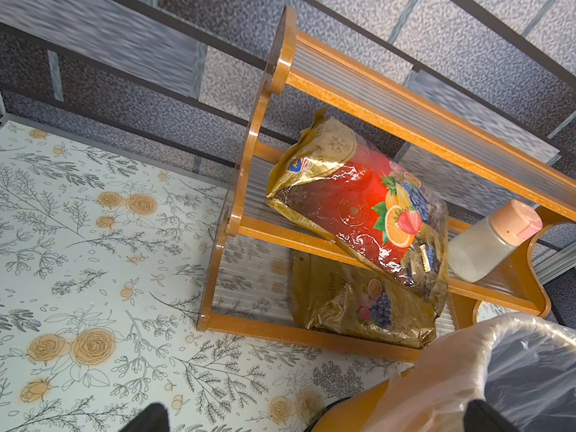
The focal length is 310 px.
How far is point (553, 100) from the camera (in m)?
0.505
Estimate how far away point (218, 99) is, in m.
0.470
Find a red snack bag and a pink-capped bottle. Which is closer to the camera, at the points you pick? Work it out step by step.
Red snack bag: pixel (339, 190), depth ≈ 34.2 cm
Pink-capped bottle: pixel (481, 246), depth ≈ 40.9 cm
Comparison: 34.2 < 40.9
Closer to the camera: red snack bag
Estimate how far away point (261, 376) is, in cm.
39.4
